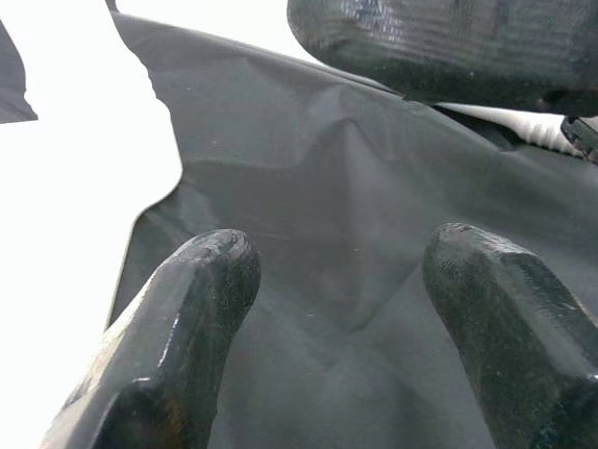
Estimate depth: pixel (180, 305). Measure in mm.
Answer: 66 millimeters
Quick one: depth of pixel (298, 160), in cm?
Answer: 21.8 centimeters
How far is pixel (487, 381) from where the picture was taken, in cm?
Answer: 7.3 centimeters
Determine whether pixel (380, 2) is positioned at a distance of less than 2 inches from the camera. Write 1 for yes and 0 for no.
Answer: 0
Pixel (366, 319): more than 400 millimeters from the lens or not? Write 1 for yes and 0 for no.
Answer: 0
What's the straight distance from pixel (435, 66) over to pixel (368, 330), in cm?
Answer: 11.2 centimeters
